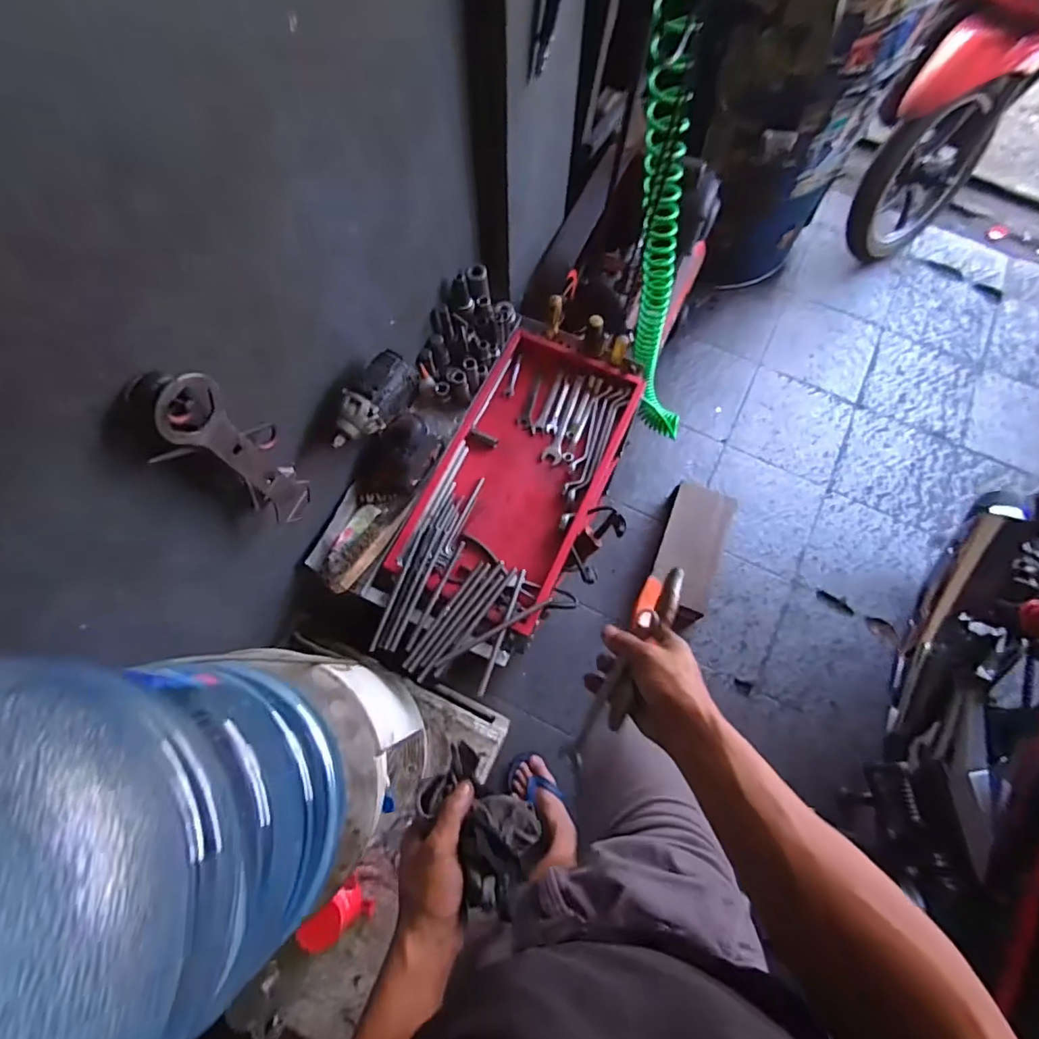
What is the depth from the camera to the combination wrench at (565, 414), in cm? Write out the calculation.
Edges: (578, 376), (550, 460)
Actual size across the line of sight ≈ 15.6 cm
Apparent size = √((578 - 550)² + (460 - 376)²) = 89 px
Focal length ≈ 530 px
Depth = focal length × actual size / apparent size = 530 × 15.6 / 89 = 92.9 cm
